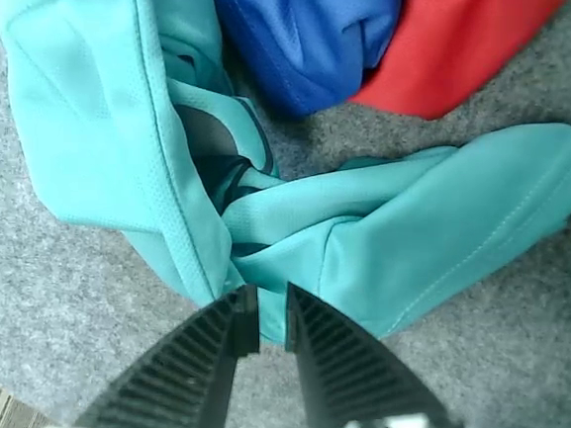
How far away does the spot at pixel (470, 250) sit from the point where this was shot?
About 0.165 meters from the camera.
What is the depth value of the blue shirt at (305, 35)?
0.148 meters or so.
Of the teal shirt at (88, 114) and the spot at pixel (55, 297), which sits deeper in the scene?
I'd go with the spot at pixel (55, 297).
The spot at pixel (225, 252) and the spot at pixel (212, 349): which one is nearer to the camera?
The spot at pixel (212, 349) is in front.
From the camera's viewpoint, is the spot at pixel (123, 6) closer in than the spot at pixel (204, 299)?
Yep
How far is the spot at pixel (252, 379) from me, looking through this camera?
Roughly 0.220 meters from the viewpoint.
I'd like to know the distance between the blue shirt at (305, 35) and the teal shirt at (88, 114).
My estimate is 0.081 meters.
